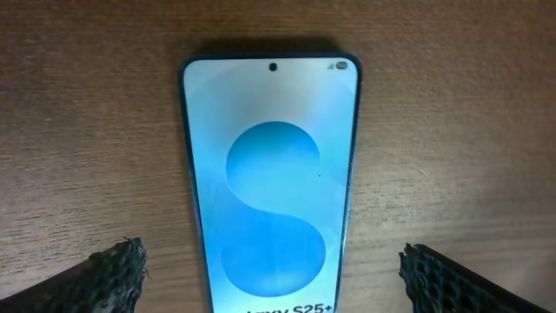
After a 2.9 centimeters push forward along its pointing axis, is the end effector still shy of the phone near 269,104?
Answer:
Yes.
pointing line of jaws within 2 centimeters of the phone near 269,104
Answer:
No.
